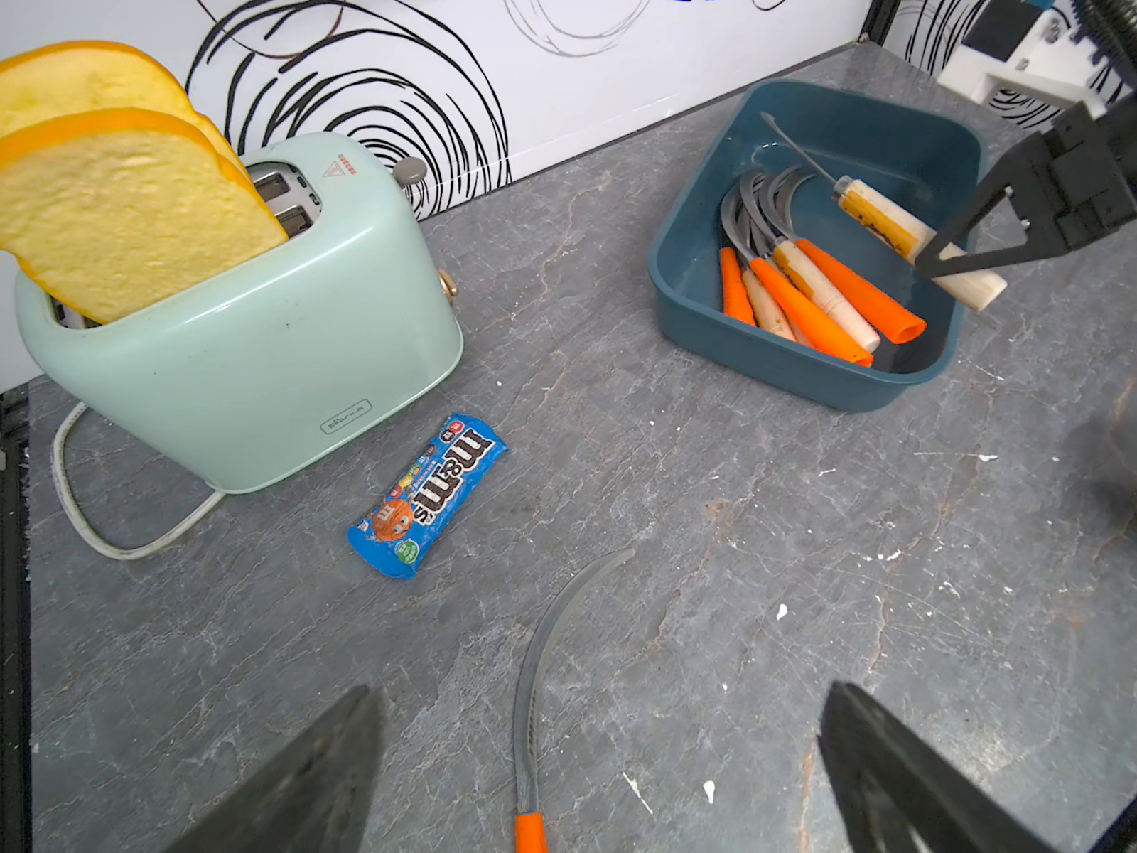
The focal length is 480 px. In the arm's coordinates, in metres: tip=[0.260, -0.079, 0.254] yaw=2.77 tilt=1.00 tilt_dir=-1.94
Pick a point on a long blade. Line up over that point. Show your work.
Long blade: pixel (565, 602)
Going straight down, the gripper lands at: (601, 720)
Gap right in the picture ≈ -0.026 m
Gap up in the picture ≈ 0.069 m
Picture right, in the arm's axes = (cos(yaw), sin(yaw)) = (cos(2.77), sin(2.77)) = (-0.932, 0.363)
Picture up, in the arm's axes = (-sin(yaw), cos(yaw)) = (-0.363, -0.932)
Move = gap right × picture right + gap up × picture up = -0.026 × (-0.932, 0.363) + 0.069 × (-0.363, -0.932) = (-0.001, -0.074) m
Target = tip + move = (0.260, -0.079) + (-0.001, -0.074) = (0.259, -0.153) m
Distance to move = √((-0.001)² + (-0.074)²) = 0.074 m
Lined up to begin with (within 0.02 m)? 0.074 ≥ 0.02, so no
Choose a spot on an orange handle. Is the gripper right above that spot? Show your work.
Orange handle: pixel (887, 315)
Going straight down, the gripper lands at: (601, 720)
Gap right in the picture ≈ 0.234 m
Gap up in the picture ≈ 0.268 m
Picture right, in the arm's axes = (cos(yaw), sin(yaw)) = (cos(2.77), sin(2.77)) = (-0.932, 0.363)
Picture up, in the arm's axes = (-sin(yaw), cos(yaw)) = (-0.363, -0.932)
Move = gap right × picture right + gap up × picture up = 0.234 × (-0.932, 0.363) + 0.268 × (-0.363, -0.932) = (-0.315, -0.165) m
Target = tip + move = (0.260, -0.079) + (-0.315, -0.165) = (-0.055, -0.244) m
Distance to move = √((-0.315)² + (-0.165)²) = 0.356 m
Lined up (within 0.02 m)? 0.356 ≥ 0.02, so no
